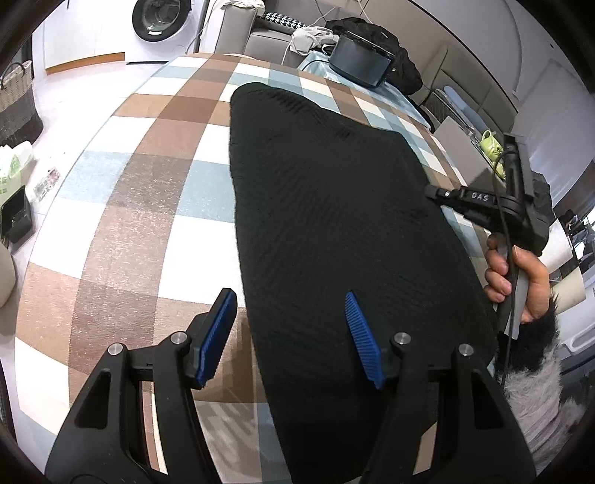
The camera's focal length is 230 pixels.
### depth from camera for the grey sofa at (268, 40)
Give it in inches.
I'd estimate 44.2 in.

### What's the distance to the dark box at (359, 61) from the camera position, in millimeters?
Close to 797 mm.

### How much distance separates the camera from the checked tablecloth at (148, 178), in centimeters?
About 19.0 cm.

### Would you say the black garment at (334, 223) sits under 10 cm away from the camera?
no

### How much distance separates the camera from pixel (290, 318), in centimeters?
13.0 cm, roughly.

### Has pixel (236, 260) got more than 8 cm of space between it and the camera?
yes

